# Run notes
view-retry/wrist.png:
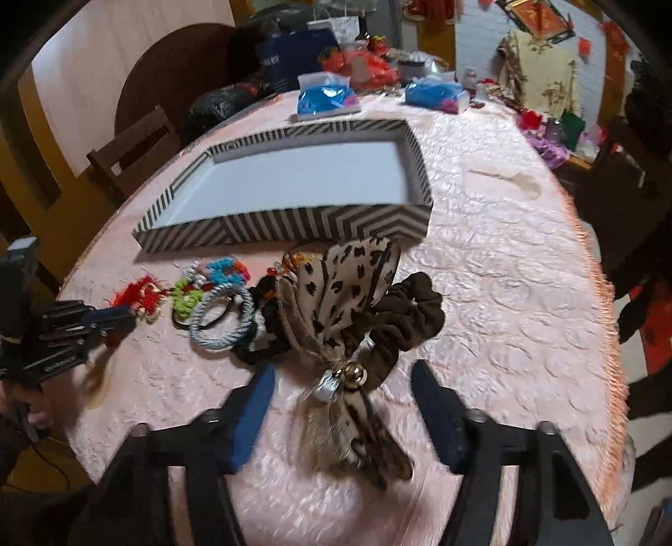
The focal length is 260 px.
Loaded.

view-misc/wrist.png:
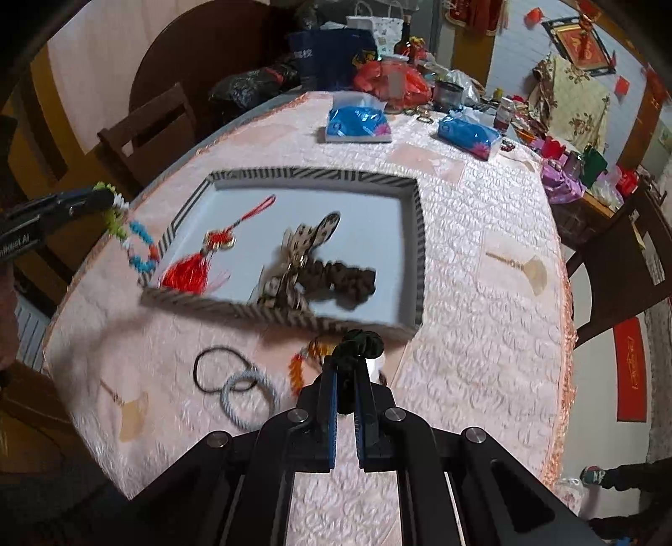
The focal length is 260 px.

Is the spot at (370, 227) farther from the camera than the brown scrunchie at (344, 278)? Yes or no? Yes.
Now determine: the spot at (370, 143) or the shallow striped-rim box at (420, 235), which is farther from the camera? The spot at (370, 143).
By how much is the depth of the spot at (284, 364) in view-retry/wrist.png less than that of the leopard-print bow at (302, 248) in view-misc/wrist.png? 0.105 metres.
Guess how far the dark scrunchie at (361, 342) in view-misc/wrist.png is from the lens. About 0.124 metres.
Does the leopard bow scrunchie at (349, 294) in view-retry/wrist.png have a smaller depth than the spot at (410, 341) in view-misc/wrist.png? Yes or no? Yes.
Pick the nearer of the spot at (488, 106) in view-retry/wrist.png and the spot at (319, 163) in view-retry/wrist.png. The spot at (319, 163) in view-retry/wrist.png.
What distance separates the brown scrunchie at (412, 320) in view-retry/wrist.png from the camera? About 0.149 metres.
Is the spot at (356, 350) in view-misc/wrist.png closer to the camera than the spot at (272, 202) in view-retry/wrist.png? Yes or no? Yes.
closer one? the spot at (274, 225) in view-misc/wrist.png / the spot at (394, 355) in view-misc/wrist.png The spot at (394, 355) in view-misc/wrist.png.
